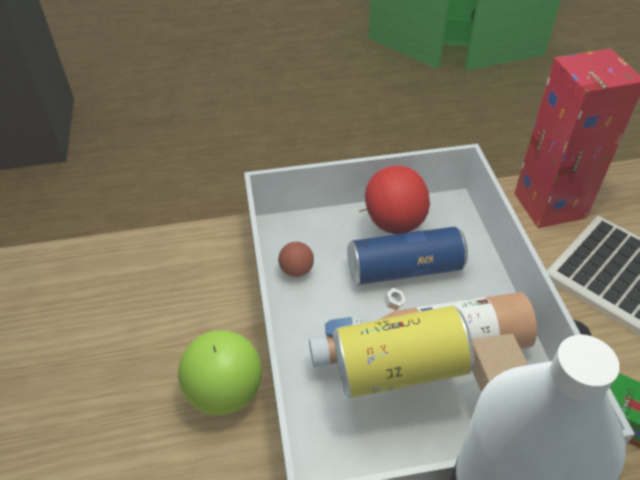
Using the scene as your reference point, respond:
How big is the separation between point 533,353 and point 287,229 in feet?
1.08

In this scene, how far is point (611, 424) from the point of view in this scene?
13.71 inches

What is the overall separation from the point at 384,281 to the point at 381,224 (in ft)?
0.22

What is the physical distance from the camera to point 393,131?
2055 millimetres

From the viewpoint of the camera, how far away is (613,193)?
85.5 cm

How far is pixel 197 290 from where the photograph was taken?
0.75 metres

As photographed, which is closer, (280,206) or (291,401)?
(291,401)

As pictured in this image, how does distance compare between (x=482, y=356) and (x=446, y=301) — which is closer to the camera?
(x=482, y=356)

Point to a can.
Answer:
(407, 255)

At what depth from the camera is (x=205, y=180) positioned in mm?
1905

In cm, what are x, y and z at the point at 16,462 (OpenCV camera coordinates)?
(-29.4, 21.5, 61.1)

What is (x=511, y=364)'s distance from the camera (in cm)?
59.2

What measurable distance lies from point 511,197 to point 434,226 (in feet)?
0.41

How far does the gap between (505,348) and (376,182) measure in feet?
0.79

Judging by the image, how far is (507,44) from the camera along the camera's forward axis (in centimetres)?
225.6

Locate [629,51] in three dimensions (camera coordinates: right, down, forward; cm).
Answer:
(115.8, -70.5, 236.3)

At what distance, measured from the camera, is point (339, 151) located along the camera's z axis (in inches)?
78.35

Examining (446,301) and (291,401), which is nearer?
(291,401)
